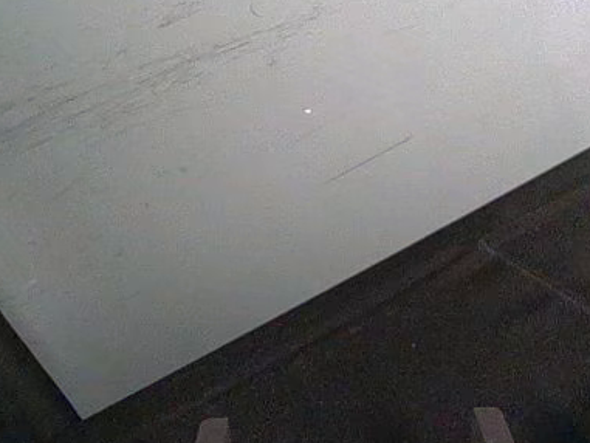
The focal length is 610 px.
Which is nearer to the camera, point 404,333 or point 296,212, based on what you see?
point 404,333

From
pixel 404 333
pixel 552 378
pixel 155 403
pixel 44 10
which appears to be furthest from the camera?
pixel 44 10

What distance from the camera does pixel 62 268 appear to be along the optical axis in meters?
0.689

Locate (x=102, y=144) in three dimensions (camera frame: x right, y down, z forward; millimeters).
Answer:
(-204, -82, 658)

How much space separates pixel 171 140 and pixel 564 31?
0.521 metres

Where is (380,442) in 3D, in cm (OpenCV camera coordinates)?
(4.4, 11.2, 31.3)

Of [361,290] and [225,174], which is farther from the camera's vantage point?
[225,174]

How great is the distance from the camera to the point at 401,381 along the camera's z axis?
341 millimetres

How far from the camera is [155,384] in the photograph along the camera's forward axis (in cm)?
43.1

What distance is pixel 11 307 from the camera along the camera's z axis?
0.687 meters

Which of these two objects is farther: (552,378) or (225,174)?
(225,174)

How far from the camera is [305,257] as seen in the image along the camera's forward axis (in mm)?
772

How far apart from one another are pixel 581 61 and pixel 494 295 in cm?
56.1

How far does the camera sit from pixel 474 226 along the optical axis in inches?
17.20

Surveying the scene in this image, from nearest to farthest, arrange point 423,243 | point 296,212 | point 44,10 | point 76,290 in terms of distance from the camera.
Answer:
point 423,243 < point 44,10 < point 76,290 < point 296,212

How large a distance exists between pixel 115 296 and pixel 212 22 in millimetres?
328

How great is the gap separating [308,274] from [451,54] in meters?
0.327

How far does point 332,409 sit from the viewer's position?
344 mm

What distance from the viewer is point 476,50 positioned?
742 mm

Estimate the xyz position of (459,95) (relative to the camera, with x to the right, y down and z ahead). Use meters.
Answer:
(0.208, -0.160, 0.756)

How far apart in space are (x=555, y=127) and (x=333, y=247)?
13.76 inches

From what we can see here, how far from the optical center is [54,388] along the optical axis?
70.5 centimetres

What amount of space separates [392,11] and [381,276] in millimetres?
392
